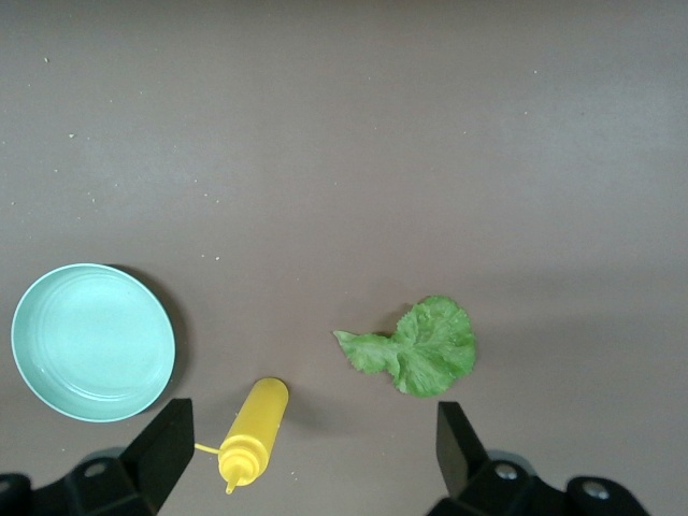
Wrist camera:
Pixel x=483, y=66 is less than 200mm from camera, true? (Y/N)
Answer:
N
Let me check the distance from pixel x=191, y=23 to pixel x=374, y=32. Answer in millimeters.
Answer:
209
what depth is pixel x=97, y=178 at
Answer in millimeters.
Answer:
497
Estimate the camera's range to pixel x=191, y=23. Answer in millimeters.
Answer:
471
distance camera pixel x=302, y=219
Answer in millimeters.
Answer:
498
camera to pixel x=266, y=314 distance pls
Answer in millimeters.
Answer:
514
what depth is pixel x=374, y=32 at
Answer in millimeters.
Answer:
469
